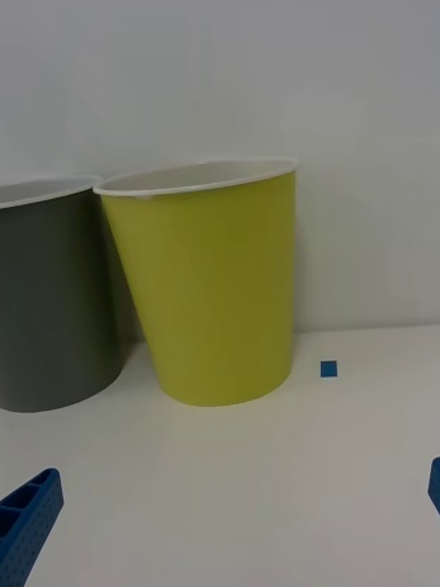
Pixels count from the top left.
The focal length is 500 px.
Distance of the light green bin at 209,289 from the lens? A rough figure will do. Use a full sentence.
In camera coordinates, the light green bin at 209,289 has a depth of 18 in.

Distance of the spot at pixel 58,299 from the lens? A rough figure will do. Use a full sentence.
In camera coordinates, the spot at pixel 58,299 has a depth of 20 in.

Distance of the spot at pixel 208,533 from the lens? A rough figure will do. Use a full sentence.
In camera coordinates, the spot at pixel 208,533 has a depth of 14 in.

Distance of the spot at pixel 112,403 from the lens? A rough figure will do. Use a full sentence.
In camera coordinates, the spot at pixel 112,403 has a depth of 22 in.

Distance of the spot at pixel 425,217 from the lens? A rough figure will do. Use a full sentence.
In camera coordinates, the spot at pixel 425,217 has a depth of 24 in.

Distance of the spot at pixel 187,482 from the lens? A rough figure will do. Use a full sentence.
In camera coordinates, the spot at pixel 187,482 has a depth of 16 in.

